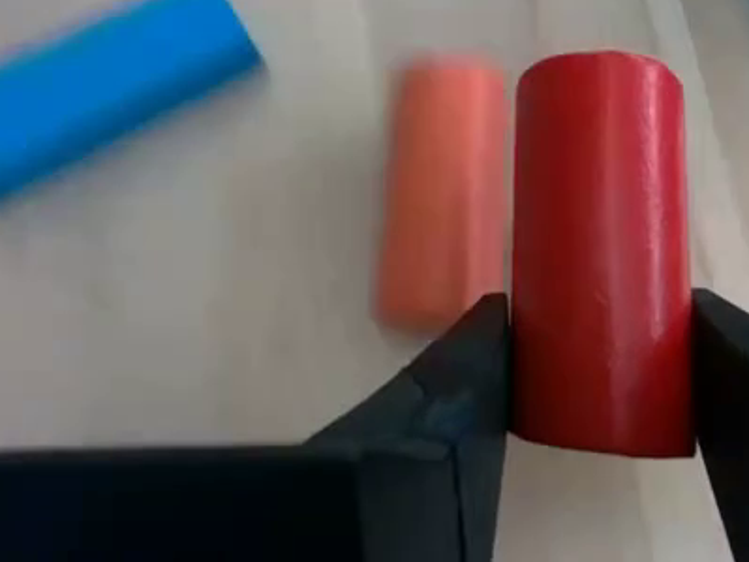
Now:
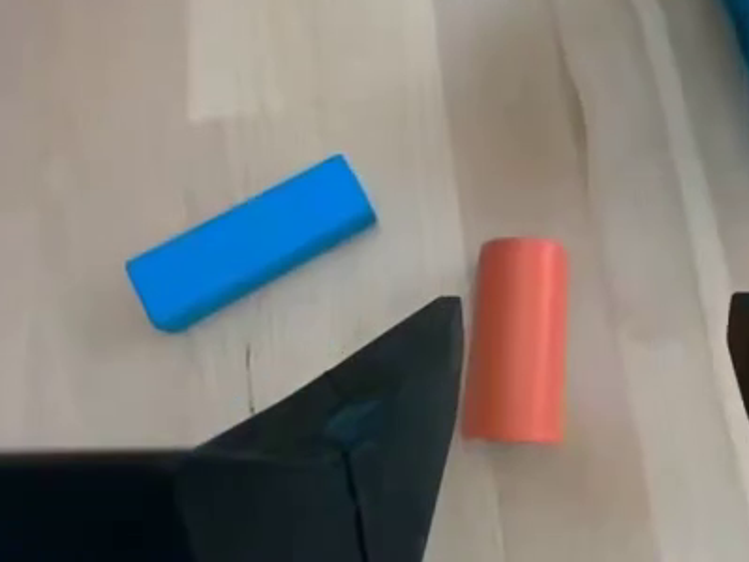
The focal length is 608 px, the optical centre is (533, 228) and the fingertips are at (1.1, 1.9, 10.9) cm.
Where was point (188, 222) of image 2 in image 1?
out of view
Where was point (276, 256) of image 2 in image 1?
[120, 100]
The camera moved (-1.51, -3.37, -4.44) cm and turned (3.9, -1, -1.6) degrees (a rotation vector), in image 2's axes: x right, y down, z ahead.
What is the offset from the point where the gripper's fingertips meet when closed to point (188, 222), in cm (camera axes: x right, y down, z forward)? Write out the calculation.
In image 1: out of view, so can't triangulate
Depth by eye ≈ 21.1 cm
Right of the camera = (x − centre x) × depth ÷ focal length = (188 − 533) × 21.1 ÷ 608 = -12.0 cm
Down from the camera = (y − centre y) × depth ÷ focal length = (222 − 228) × 21.1 ÷ 608 = -0.2 cm
Offset = (right, down, depth) − fingertips = (-12.0, -0.2, 21.1) − (1.1, 1.9, 10.9) = (-13.1, -2.1, 10.2) cm
Between the fingers? no
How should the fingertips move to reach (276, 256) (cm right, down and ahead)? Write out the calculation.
In image 1: (120, 100)
Lens distortion: small
With the camera's turn undone = (120, 100) rotated by (-3.9, 1, 1.6) degrees = (143, 133)
Disparity in x = 143 − 276 = -133 px
Pixels from centre = 143 − 533 = -390 px
Depth = (focal length × move right − pixels from centre × move ahead) ÷ disparity = (608 × (-1.51) − (-390) × (-4.44)) ÷ (-133) = (-918.08 − 1731.6) ÷ (-133) = -2649.68 ÷ (-133) = 19.9 cm
Right of the camera = (x − centre x) × depth ÷ focal length = (276 − 533) × 19.9 ÷ 608 = -8.4 cm
Down from the camera = (y − centre y) × depth ÷ focal length = (256 − 228) × 19.9 ÷ 608 = 0.9 cm
Offset = (right, down, depth) − fingertips = (-8.4, 0.9, 19.9) − (1.1, 1.9, 10.9) = (-9.5, -1.0, 9.0) cm
Between the fingers? no
